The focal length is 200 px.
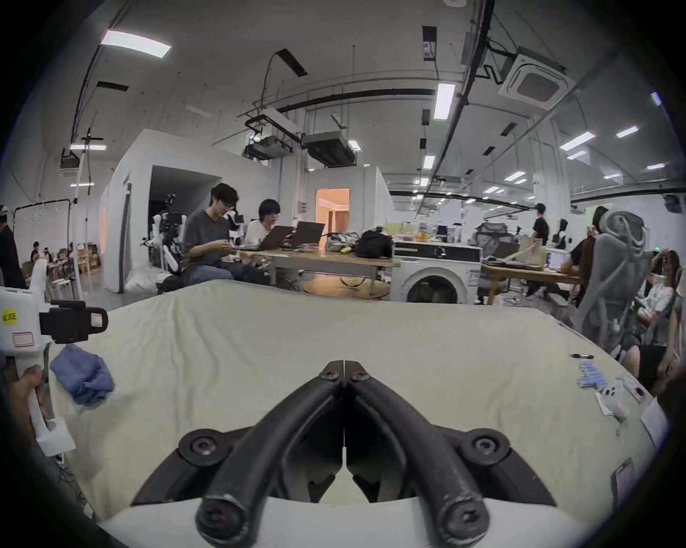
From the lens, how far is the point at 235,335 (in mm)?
531

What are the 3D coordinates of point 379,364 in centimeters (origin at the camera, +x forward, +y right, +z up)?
(45.1, 8.7, -21.6)

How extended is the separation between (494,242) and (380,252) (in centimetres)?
170.7

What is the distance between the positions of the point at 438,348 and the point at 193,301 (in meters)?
0.973

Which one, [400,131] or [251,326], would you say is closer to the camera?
[251,326]

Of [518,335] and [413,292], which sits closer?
[518,335]

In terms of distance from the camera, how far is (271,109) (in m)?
3.052

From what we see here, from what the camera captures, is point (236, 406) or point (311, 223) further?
point (311, 223)

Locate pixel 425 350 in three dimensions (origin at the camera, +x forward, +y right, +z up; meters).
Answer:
(0.507, 0.228, -0.210)

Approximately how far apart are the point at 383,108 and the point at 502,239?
5.704m

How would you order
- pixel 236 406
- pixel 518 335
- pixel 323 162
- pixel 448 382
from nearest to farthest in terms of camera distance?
pixel 236 406 → pixel 448 382 → pixel 518 335 → pixel 323 162

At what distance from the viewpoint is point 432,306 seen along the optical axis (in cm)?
90.0

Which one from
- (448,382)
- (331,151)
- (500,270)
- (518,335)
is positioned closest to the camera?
(448,382)

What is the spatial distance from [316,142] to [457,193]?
5.943m

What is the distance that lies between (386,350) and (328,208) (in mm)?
6713

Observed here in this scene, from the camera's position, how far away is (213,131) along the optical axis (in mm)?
4614

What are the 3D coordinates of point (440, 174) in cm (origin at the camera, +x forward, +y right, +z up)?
(692.0, 391.7, 398.3)

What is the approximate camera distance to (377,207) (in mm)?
6291

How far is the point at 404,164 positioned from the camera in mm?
7001

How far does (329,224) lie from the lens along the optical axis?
6.849 meters

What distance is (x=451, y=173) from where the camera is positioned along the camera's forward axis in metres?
6.775

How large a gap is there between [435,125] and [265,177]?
600.7 centimetres

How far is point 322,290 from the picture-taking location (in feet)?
5.382
